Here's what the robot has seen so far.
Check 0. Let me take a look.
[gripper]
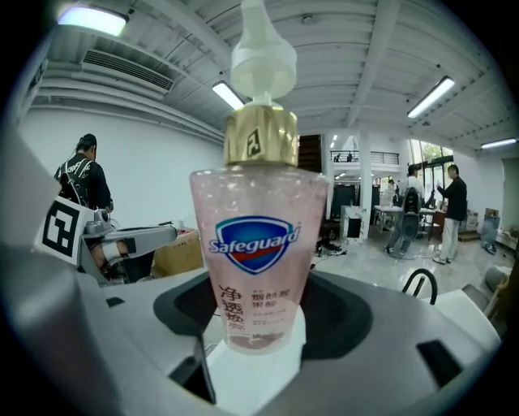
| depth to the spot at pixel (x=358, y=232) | 2.06 meters |
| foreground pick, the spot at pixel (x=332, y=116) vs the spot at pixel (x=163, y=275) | the spot at pixel (x=163, y=275) |
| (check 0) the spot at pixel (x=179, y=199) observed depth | 2.04 meters |
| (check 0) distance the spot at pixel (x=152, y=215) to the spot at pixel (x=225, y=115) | 2.31 meters |
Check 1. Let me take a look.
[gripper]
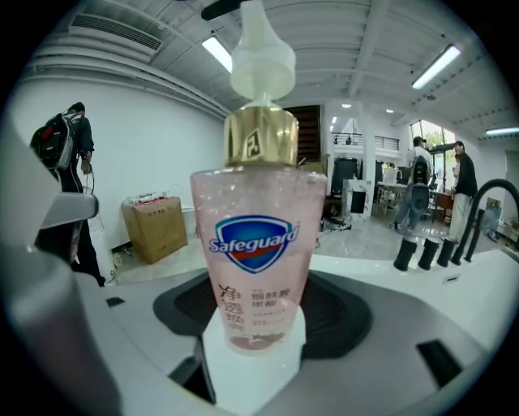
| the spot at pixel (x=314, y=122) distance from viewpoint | 2.81 meters |
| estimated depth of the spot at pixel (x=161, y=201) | 1.10 meters |
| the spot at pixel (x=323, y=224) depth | 1.77 meters |
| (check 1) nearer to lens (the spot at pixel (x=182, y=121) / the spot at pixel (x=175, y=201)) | the spot at pixel (x=175, y=201) |
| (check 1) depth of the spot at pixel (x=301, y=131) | 3.15 meters |
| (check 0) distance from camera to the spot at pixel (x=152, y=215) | 1.58 meters |
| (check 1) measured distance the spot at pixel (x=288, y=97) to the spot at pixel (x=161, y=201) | 3.13 meters |
